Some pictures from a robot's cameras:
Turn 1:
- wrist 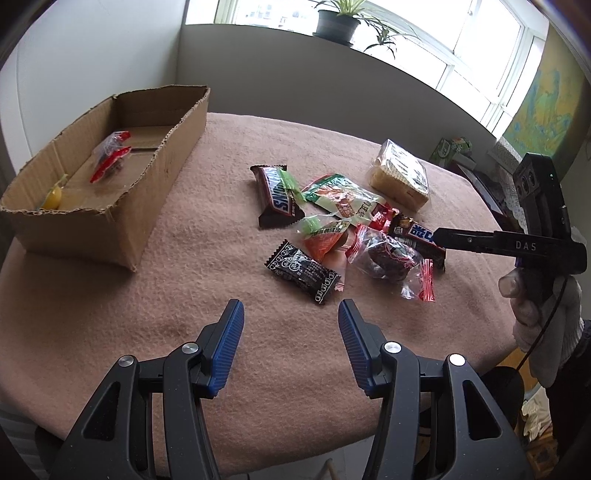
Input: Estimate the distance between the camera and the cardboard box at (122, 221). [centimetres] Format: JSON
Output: {"answer_cm": 10.1}
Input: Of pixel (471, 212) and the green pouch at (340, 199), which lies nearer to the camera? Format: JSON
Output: {"answer": "green pouch at (340, 199)"}
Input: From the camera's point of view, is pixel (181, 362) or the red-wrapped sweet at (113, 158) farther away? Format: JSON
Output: {"answer": "red-wrapped sweet at (113, 158)"}
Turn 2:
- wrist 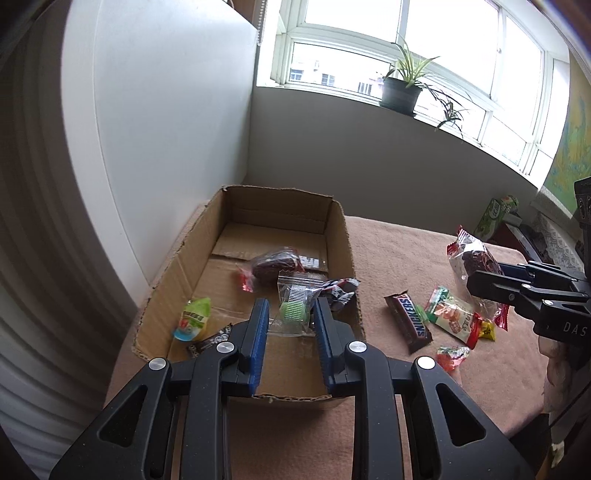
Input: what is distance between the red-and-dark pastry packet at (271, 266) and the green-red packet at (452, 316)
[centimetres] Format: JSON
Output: {"answer_cm": 24.5}
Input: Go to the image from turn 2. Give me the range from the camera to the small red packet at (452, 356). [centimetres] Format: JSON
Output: {"answer_cm": 18.1}
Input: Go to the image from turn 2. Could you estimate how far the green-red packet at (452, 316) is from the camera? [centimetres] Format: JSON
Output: {"answer_cm": 23.5}
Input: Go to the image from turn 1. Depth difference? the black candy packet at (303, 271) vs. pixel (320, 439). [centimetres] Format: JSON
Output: {"answer_cm": 6.1}
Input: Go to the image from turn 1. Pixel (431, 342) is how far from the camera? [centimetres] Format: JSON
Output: {"answer_cm": 15.3}
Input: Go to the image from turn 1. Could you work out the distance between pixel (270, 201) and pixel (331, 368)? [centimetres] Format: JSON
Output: {"answer_cm": 13.6}
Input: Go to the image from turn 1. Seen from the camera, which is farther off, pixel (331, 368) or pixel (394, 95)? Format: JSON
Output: {"answer": "pixel (394, 95)"}
